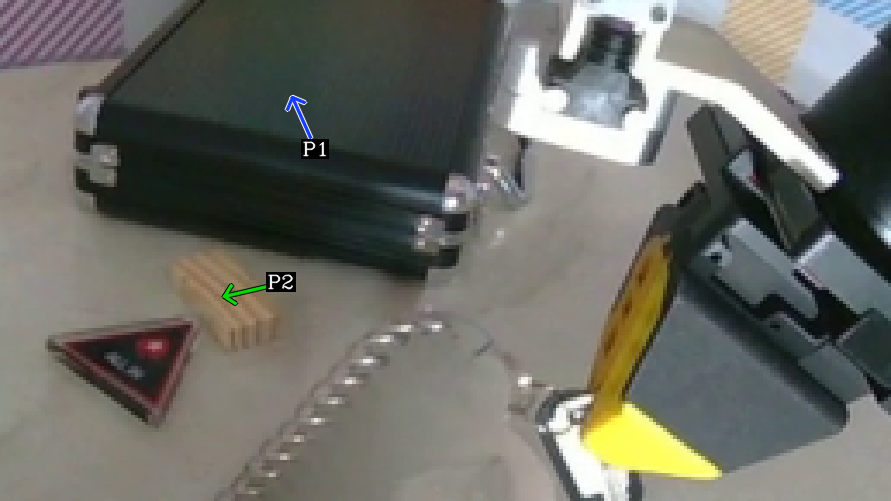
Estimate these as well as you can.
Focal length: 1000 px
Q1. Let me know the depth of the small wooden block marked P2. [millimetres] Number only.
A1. 477

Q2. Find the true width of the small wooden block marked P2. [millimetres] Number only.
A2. 31

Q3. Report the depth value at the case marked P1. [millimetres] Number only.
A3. 548

